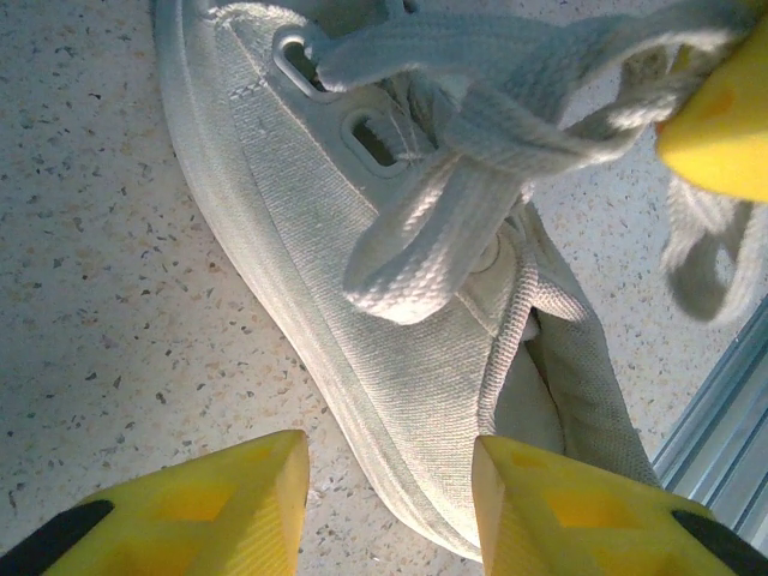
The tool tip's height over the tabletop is 3.4 inches.
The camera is 6.8 inches above the tabletop.
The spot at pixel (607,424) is 2.8 inches above the tabletop.
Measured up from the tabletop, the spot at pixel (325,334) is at 1.6 inches.
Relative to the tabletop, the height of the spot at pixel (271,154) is 1.7 inches.
